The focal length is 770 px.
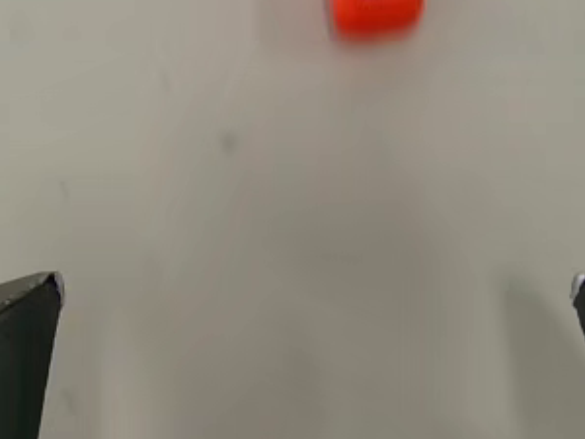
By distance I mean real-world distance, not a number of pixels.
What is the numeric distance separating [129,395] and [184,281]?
2.1cm

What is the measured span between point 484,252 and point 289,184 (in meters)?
0.04

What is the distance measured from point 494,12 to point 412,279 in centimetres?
5.7

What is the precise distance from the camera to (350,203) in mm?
136

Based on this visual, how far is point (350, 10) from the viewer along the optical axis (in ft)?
0.47

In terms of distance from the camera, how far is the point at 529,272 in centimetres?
13.3

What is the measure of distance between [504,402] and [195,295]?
5.3 cm

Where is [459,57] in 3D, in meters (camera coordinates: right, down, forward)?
(0.031, -0.030, 0.148)

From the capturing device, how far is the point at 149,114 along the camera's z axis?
0.466 ft

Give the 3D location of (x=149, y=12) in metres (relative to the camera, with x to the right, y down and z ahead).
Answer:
(-0.028, -0.040, 0.151)

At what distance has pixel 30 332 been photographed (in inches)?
3.46

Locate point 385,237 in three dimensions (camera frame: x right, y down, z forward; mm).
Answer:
(16, 3, 134)

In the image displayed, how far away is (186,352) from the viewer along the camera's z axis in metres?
0.12

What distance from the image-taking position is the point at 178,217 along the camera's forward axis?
134 mm

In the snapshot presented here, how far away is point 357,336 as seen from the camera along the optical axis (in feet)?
0.42

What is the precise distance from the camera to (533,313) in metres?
0.13
